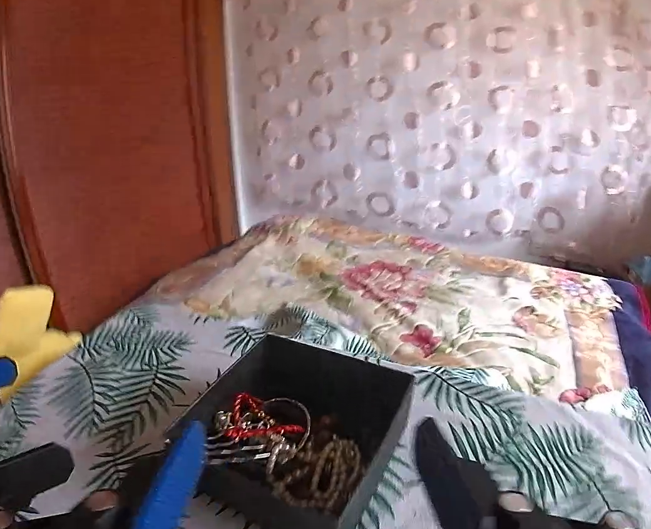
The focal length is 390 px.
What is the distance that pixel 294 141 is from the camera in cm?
215.0

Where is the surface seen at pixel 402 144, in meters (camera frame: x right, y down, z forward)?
(0.400, -0.639, 1.934)

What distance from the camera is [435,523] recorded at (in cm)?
20.2

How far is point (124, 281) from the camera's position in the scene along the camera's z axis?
1.03 meters

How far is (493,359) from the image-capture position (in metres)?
0.79

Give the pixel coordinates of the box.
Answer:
(361, 400)

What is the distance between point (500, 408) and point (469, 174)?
1.77 metres

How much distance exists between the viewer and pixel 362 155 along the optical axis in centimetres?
204.2

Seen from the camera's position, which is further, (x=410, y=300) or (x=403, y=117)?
(x=403, y=117)

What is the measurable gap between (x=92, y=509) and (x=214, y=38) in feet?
7.60

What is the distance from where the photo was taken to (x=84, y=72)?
2.526ft

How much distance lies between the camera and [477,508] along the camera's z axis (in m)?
0.07

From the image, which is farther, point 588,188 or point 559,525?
point 588,188

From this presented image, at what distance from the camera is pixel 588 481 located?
0.21m

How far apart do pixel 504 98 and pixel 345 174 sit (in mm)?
964

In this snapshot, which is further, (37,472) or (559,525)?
(37,472)

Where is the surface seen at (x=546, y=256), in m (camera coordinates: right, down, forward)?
(1.182, -0.086, 1.828)

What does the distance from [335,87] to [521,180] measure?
1073 mm
